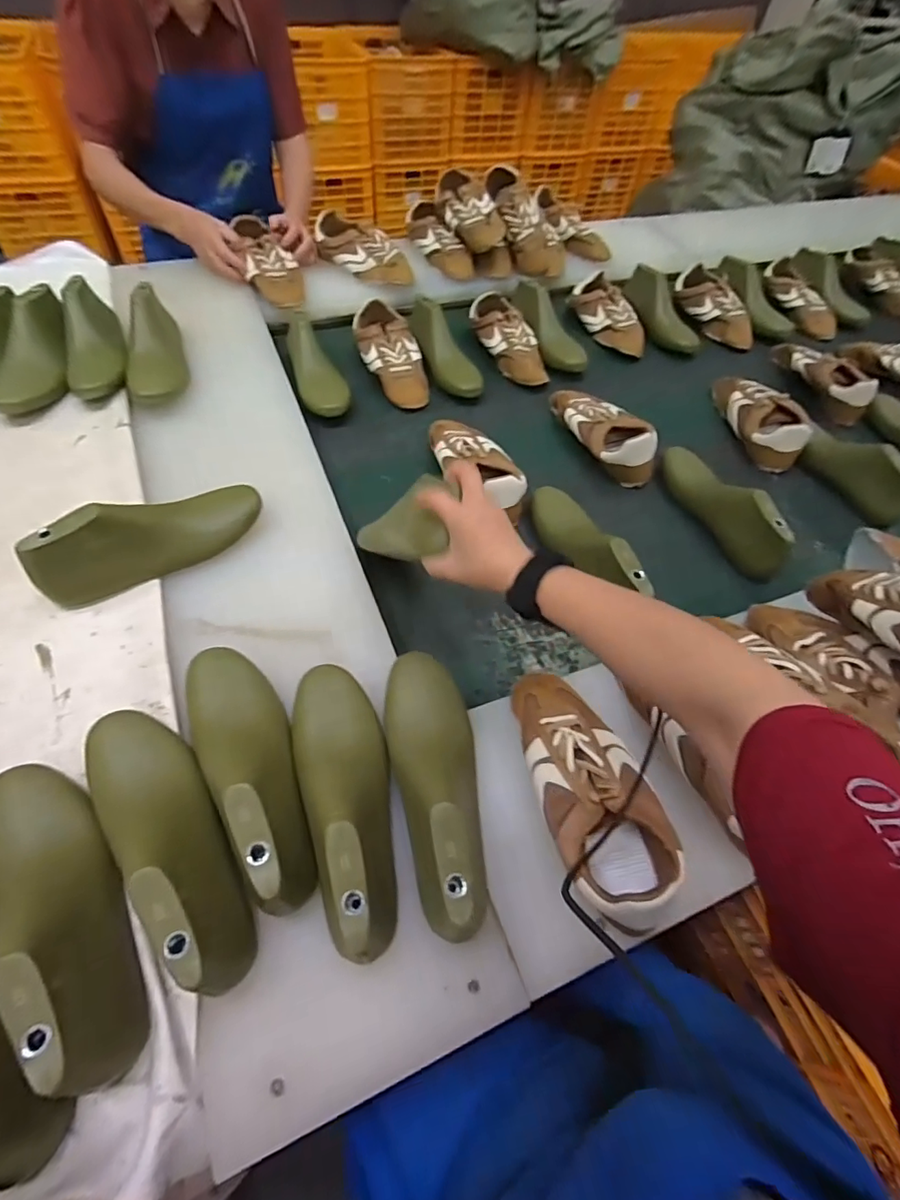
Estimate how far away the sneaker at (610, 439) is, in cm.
83.7
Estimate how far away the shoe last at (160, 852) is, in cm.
41.6
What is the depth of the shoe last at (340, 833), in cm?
43.7
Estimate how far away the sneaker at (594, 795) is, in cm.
46.5
